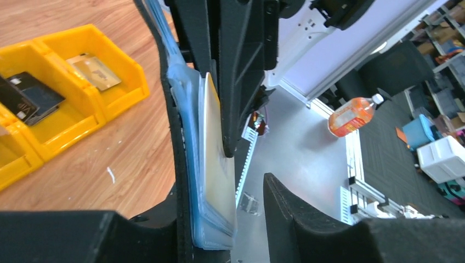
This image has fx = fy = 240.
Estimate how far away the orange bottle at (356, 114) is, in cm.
86.2
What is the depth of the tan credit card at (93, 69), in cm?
49.1
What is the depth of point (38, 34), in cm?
48.3
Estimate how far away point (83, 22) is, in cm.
55.2
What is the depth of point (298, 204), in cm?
7.9
